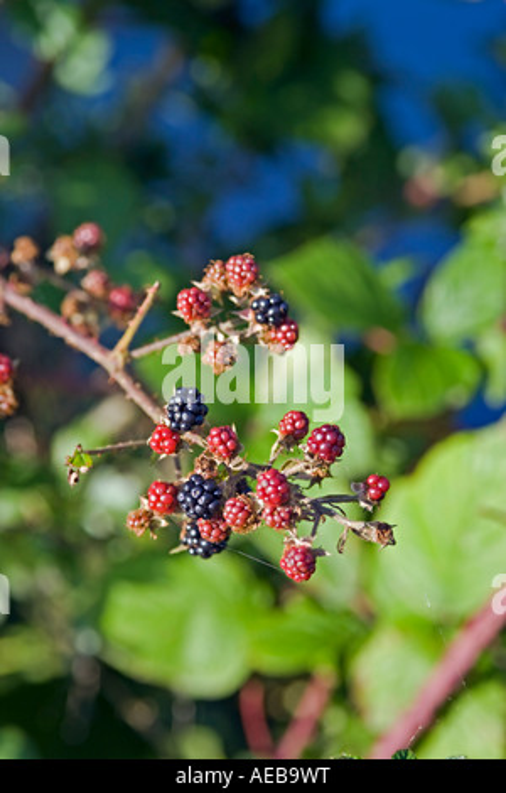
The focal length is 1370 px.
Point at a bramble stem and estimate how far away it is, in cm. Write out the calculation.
Position in the image: (135, 323)
Opposite edges: (118, 356), (157, 282)
Size in the image = √((157 − 118)² + (356 − 282)²) = 84 px
True size ≈ 3.4 cm
Depth = focal length × true size ÷ size in the image = 1370 × 3.4 ÷ 84 = 55.5 cm
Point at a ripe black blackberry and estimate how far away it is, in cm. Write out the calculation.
Position in the image: (199, 498)
Opposite edges: (189, 478), (211, 517)
Size in the image = √((211 − 189)² + (517 − 478)²) = 45 px
True size ≈ 1.6 cm
Depth = focal length × true size ÷ size in the image = 1370 × 1.6 ÷ 45 = 48.7 cm
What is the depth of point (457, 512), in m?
0.79
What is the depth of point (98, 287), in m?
0.61
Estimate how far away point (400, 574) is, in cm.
80.2
